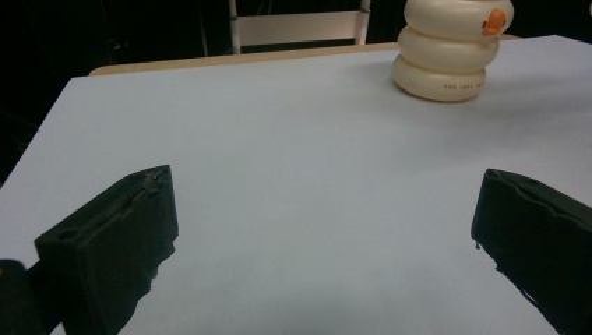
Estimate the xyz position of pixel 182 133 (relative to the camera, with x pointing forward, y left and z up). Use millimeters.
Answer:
(272, 102, 31)

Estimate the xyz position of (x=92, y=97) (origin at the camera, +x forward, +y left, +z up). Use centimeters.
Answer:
(32.6, 22.0, 7.7)

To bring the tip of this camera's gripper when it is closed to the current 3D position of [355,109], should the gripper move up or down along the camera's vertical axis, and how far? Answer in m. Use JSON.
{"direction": "up", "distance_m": 0.068}

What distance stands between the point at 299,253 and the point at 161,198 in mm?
113

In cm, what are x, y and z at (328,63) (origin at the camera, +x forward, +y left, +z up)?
(41.9, -4.5, 14.4)

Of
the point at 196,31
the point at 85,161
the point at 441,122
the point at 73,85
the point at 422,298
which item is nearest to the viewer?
the point at 422,298

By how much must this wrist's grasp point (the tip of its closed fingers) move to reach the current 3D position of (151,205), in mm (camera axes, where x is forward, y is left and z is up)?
(-41, 44, -2)

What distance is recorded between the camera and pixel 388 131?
11.05 inches

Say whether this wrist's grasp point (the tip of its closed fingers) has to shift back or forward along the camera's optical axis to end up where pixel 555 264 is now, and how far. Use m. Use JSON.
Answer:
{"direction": "back", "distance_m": 0.047}

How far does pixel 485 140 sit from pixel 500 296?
0.163 m

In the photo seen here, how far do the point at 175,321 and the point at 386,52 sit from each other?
0.452 meters

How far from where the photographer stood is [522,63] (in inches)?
17.29

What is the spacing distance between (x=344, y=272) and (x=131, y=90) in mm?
310

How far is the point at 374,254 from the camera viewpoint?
176 millimetres

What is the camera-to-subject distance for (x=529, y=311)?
0.151 metres

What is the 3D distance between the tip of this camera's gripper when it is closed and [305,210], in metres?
0.091

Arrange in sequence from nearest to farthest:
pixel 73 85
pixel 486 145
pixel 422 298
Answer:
pixel 422 298 → pixel 486 145 → pixel 73 85

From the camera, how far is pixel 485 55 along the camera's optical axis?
298 mm

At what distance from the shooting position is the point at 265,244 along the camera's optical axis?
18.0cm

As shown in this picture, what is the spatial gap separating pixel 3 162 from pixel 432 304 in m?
1.493

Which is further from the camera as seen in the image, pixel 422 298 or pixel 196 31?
pixel 196 31

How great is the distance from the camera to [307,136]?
27.2 cm

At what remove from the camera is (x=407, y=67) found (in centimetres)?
33.2

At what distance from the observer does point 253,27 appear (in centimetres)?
168.0

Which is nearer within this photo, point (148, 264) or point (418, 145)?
point (148, 264)

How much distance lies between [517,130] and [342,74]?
200 millimetres

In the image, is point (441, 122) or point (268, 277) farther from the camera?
point (441, 122)
